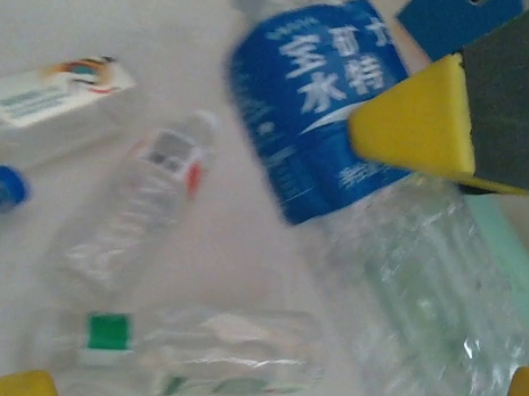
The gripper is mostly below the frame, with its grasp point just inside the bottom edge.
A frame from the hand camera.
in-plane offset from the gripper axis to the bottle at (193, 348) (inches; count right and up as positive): (-2.2, -5.1)
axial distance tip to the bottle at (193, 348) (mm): 163
